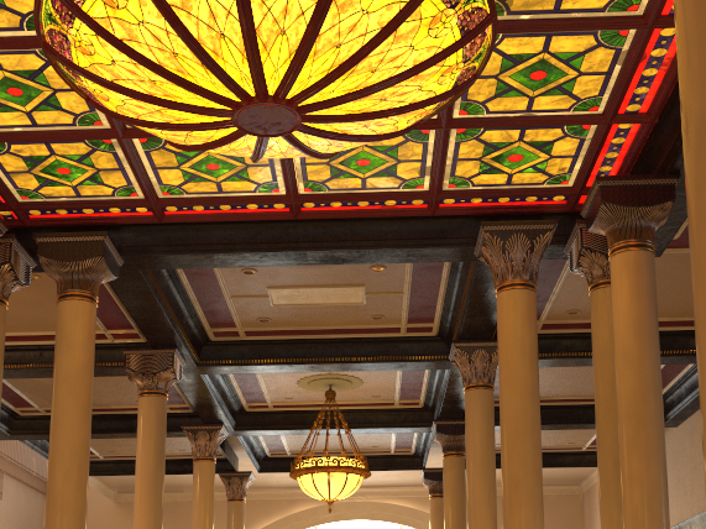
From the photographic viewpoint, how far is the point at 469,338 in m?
12.8

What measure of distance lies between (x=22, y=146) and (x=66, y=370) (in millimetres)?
1929

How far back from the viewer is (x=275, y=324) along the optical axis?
13.1 m

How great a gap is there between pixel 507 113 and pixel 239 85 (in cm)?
242

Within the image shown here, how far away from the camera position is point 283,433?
57.1ft

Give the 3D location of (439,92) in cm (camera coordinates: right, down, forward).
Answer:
(57, -114, 762)

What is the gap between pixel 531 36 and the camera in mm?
7566

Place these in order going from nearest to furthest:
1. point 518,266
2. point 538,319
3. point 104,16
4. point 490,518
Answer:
point 104,16 → point 518,266 → point 490,518 → point 538,319

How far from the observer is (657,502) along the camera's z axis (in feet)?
26.4

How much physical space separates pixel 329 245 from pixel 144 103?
10.4 ft

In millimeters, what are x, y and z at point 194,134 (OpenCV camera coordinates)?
(-1103, -875, 7673)

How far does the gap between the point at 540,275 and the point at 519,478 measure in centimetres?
330

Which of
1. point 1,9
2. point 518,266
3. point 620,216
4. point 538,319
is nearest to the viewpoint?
point 1,9

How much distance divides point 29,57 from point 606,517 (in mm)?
5754

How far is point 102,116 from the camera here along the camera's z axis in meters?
8.43

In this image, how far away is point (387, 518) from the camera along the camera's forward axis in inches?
966

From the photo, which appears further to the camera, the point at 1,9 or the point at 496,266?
the point at 496,266

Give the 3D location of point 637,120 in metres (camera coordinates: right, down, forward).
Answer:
(2.15, -1.06, 8.55)

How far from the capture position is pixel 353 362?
13677 mm

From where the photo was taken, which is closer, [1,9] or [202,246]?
[1,9]

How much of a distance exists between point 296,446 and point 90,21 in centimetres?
1396

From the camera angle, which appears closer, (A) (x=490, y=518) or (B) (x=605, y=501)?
(B) (x=605, y=501)

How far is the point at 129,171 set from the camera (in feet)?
30.4
